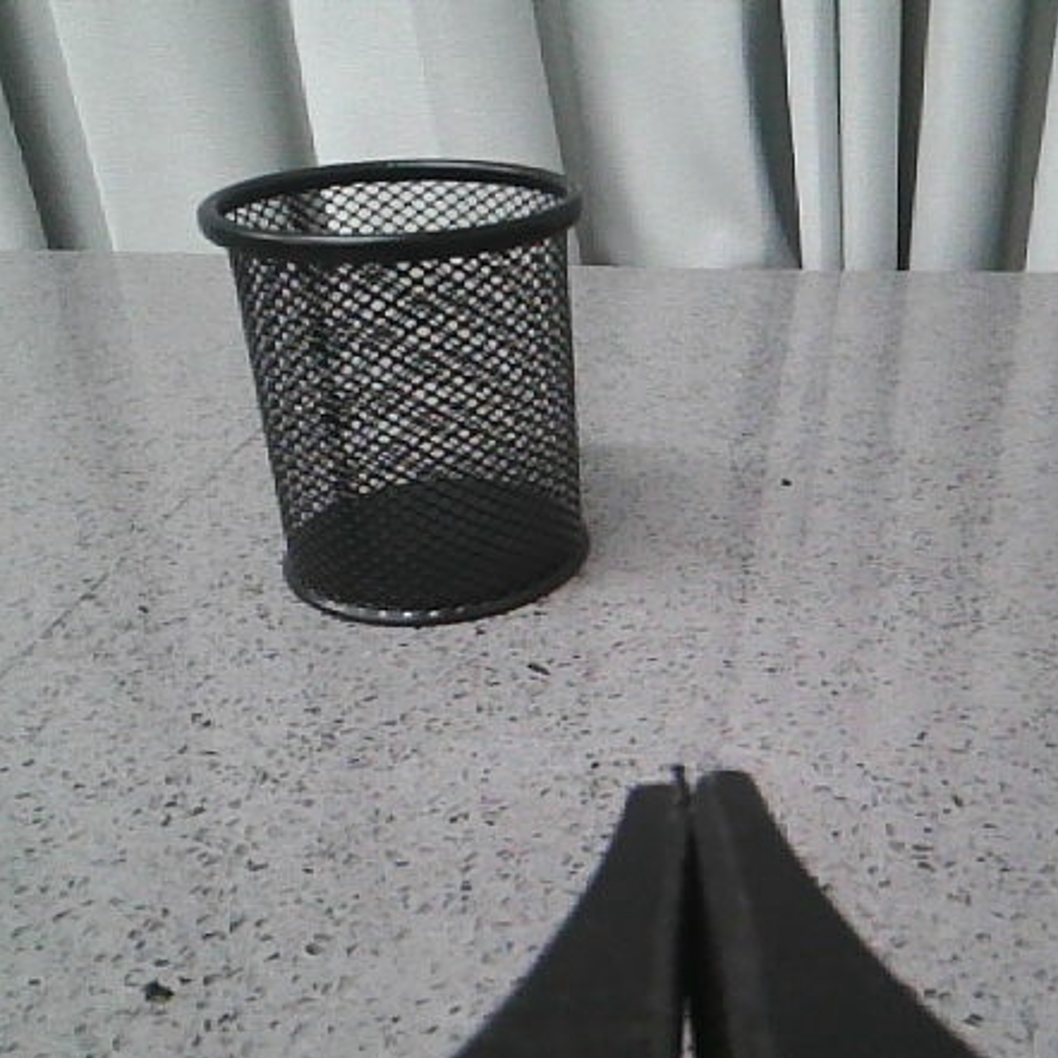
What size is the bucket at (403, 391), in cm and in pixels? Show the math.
True size ≈ 12.7 cm
Opposite edges: (387, 161), (398, 625)
Size in pixels = sqrt((398 - 387)^2 + (625 - 161)^2) = 464 px
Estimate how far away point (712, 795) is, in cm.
10.7
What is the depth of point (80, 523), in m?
0.342
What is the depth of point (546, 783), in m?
0.238
